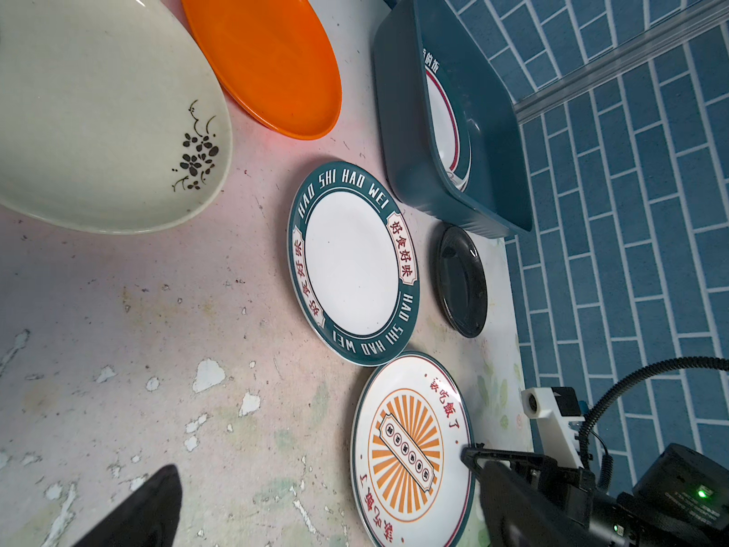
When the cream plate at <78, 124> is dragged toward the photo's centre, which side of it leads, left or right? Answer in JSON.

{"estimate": "right"}

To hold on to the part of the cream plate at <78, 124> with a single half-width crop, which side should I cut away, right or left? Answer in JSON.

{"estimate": "right"}

